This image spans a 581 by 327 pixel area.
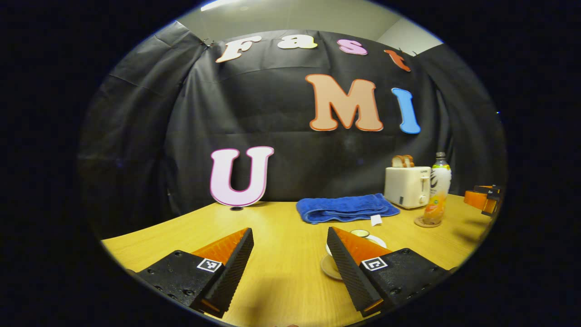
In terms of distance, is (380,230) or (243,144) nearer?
(380,230)

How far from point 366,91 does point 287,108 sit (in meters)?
0.436

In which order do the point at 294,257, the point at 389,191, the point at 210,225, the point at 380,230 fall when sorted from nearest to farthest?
1. the point at 294,257
2. the point at 380,230
3. the point at 210,225
4. the point at 389,191

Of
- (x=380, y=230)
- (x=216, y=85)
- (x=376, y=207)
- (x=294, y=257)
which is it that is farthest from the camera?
(x=216, y=85)

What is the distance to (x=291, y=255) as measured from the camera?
237 mm

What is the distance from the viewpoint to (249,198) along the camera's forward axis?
611 millimetres

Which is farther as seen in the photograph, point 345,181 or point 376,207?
point 345,181

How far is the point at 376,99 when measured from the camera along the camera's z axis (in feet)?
1.987

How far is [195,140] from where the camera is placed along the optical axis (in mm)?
642

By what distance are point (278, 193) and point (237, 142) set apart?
364 millimetres

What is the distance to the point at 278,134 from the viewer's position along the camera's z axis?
0.677m

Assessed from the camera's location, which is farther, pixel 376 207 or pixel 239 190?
pixel 239 190

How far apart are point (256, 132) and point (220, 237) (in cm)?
56.0

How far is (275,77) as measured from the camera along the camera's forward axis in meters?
0.626

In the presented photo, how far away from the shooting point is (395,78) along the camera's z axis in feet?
1.898

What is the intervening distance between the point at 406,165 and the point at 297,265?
597mm

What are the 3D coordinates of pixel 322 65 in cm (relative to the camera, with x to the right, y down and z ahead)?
(17.2, -62.4, 60.3)

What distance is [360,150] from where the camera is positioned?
0.649m

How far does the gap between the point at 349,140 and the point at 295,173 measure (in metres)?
0.318

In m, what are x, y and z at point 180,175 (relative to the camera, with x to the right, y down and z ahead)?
(-0.566, 0.058, 0.590)

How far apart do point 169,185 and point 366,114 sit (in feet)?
3.631

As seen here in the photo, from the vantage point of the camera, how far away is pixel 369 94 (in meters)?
0.594

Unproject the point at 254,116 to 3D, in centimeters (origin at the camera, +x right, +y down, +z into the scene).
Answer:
(-17.9, -28.2, 67.6)
